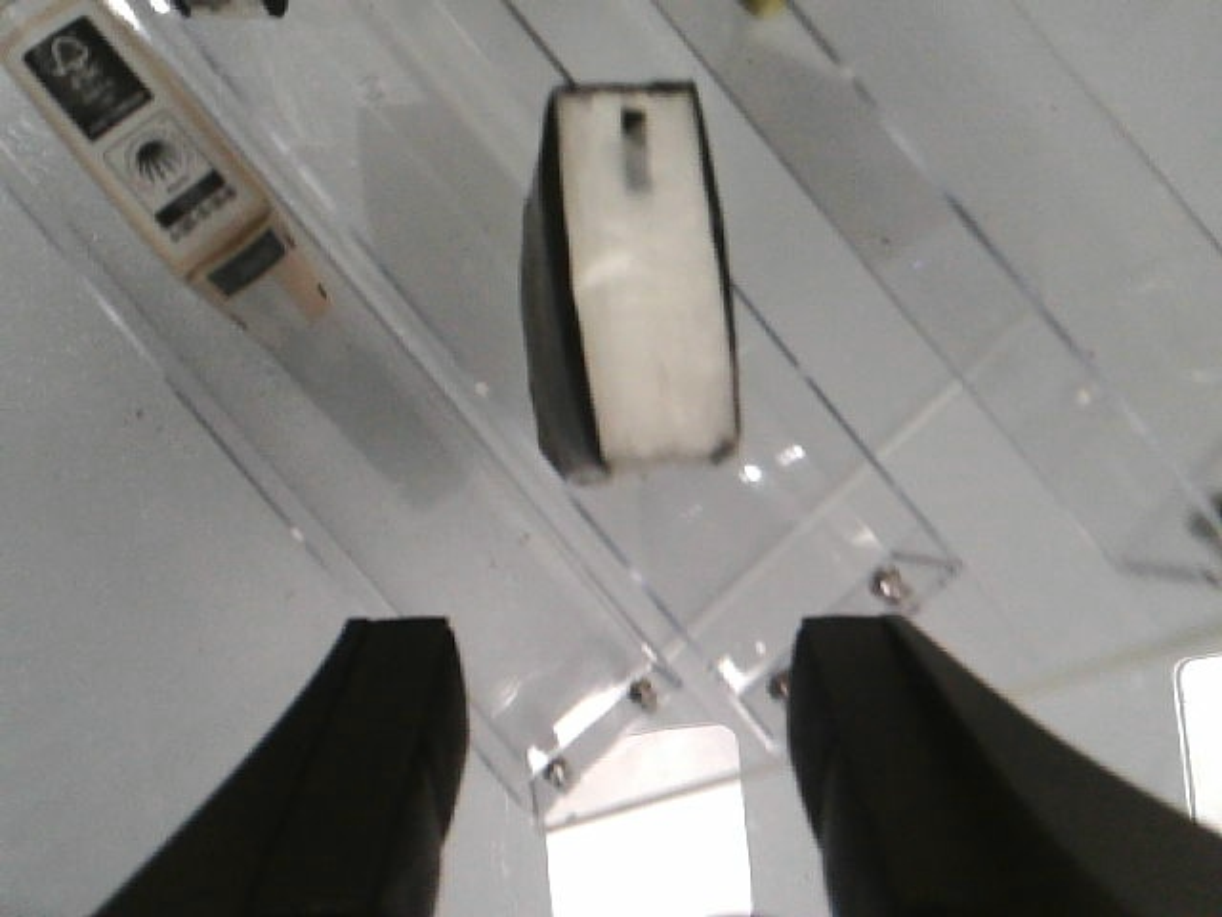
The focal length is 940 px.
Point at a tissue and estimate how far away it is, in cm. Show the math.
Position in the image: (640, 277)
Edges: (606, 83), (643, 469)
Span in the image = √((643 - 606)² + (469 - 83)²) = 388 px
Real span ≈ 5.9 cm
Distance = focal length · real span / span in the image = 940 · 5.9 / 388 = 14.3 cm
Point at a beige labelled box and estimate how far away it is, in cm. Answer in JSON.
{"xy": [163, 161], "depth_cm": 19.3}
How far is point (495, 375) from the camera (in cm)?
28.7
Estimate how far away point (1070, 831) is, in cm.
7.2
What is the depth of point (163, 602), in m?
0.27
